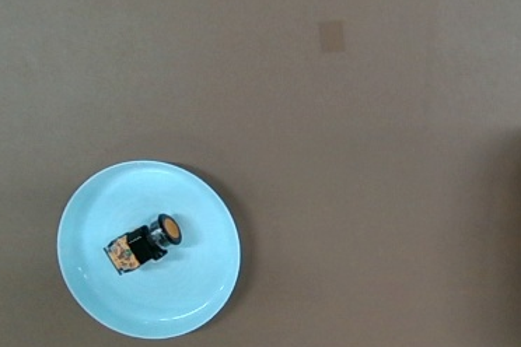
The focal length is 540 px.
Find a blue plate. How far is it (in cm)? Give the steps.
Pixel: (172, 295)
Edges: (58, 249), (238, 249)
Apparent size = 238 − 58 = 180 px
Actual size ≈ 18.7 cm
Depth = focal length × actual size / apparent size = 540 × 18.7 / 180 = 56.1 cm
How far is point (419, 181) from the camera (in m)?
0.55
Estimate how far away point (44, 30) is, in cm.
53.3
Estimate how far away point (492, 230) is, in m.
0.55
